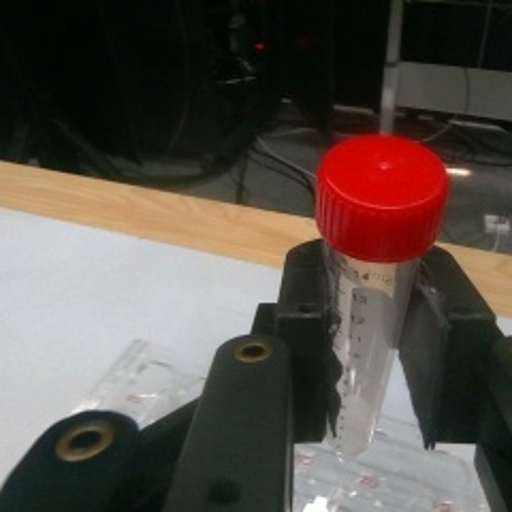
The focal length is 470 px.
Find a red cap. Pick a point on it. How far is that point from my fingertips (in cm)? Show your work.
Where the fingertips would meet: pixel (355, 282), depth ≈ 11.2 cm
Red cap: pixel (380, 180), depth ≈ 6.0 cm
Forward = object depth - fingertip depth = 6.0 - 11.2 = -5.2 cm
Right of the fingertips ≈ -0.1 cm
Down from the fingertips ≈ -1.6 cm
Distance = sqrt(forward^2 + right^2 + down^2) = sqrt((-5.2)^2 + (-0.1)^2 + (-1.6)^2) = 5.4 cm
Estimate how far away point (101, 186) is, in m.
0.49
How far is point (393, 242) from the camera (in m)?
0.06
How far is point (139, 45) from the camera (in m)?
1.34
